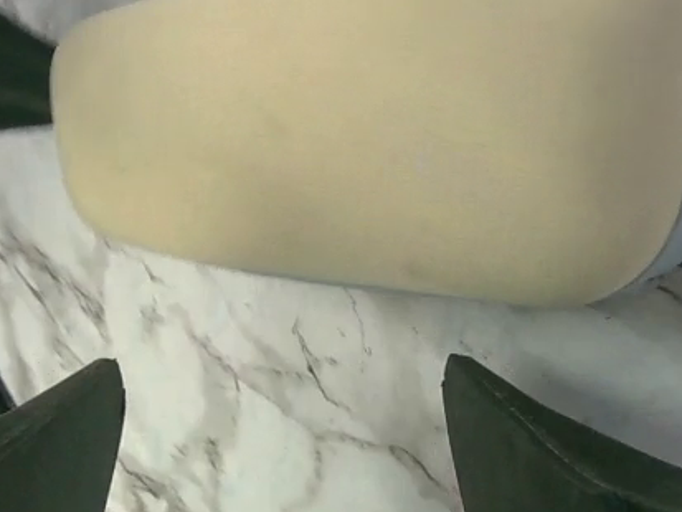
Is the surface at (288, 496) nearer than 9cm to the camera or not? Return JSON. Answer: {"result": false}
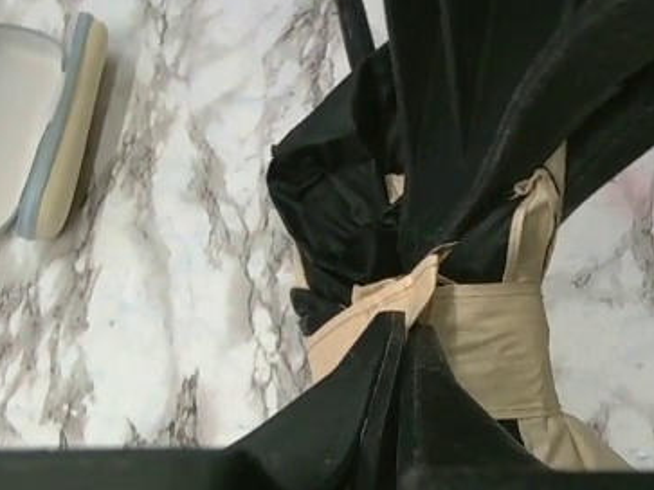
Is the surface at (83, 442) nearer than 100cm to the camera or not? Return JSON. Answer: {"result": true}
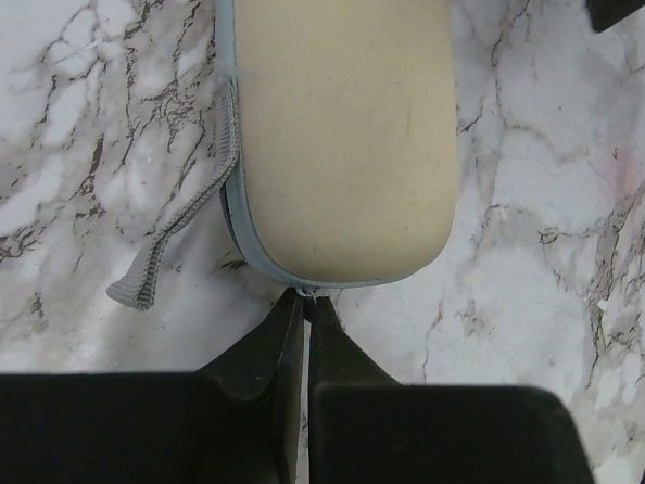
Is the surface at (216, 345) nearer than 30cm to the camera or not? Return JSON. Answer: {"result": true}
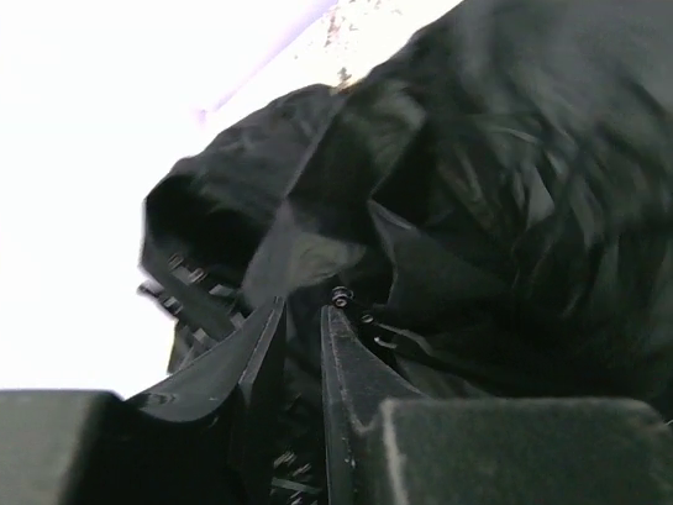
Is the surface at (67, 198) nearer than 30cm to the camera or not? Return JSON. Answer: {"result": false}
